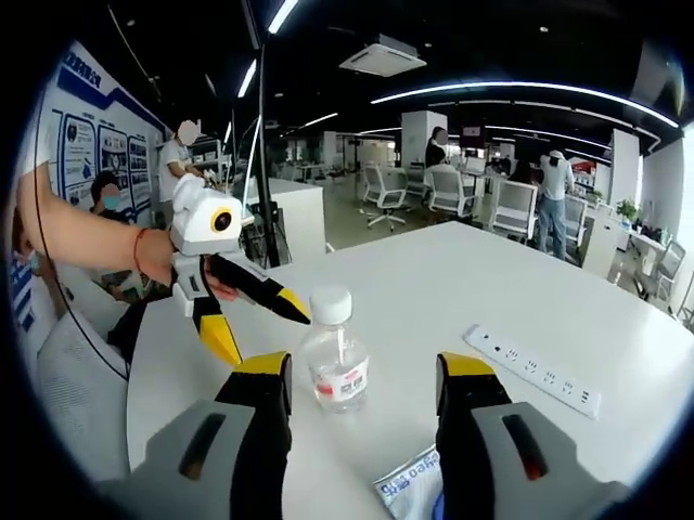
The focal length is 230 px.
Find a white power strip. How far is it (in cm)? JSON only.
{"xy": [526, 365], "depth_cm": 26.0}
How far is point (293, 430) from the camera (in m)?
0.201
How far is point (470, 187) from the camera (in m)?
3.269
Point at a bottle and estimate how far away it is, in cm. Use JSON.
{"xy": [336, 356], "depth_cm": 17.4}
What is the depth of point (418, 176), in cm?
378.6
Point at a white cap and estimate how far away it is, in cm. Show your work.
Position in the image: (331, 302)
Endpoints: (310, 305), (351, 305)
Size in pixels = 351 - 310 = 41 px
Real size ~ 3.0 cm
Depth = focal length * real size / size in pixels = 230 * 3.0 / 41 = 16.8 cm
